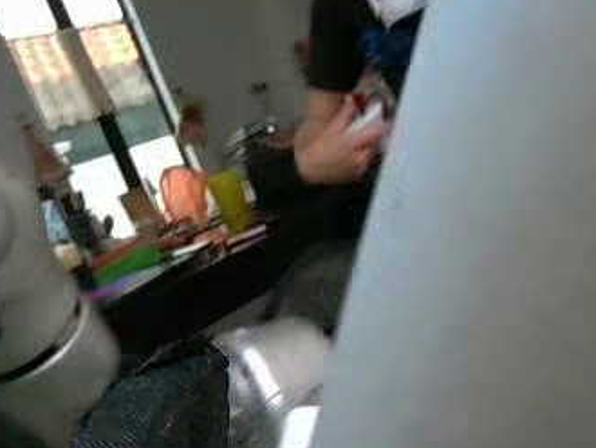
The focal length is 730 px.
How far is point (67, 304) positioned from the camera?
1.146 ft

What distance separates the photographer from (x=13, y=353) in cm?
33.2

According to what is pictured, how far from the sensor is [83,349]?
0.354 meters

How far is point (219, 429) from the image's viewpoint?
95mm

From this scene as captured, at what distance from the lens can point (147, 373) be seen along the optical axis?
0.296 feet

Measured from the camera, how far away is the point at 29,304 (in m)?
0.328
